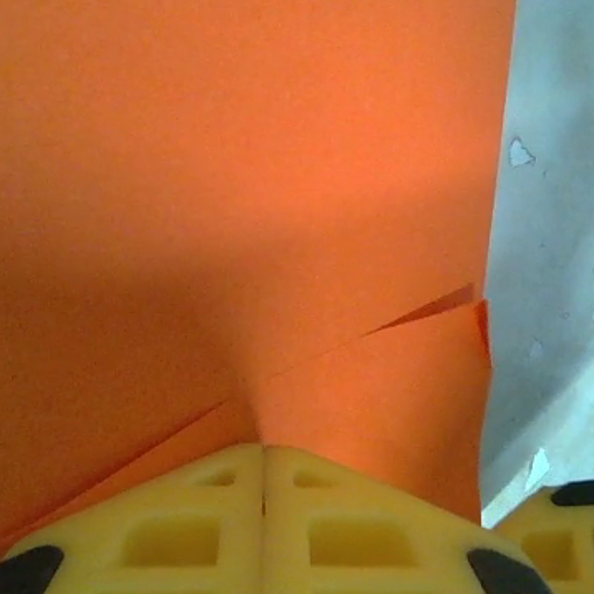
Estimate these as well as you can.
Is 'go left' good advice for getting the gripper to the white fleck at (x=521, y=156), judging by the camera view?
no
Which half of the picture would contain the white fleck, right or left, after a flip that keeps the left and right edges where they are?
right
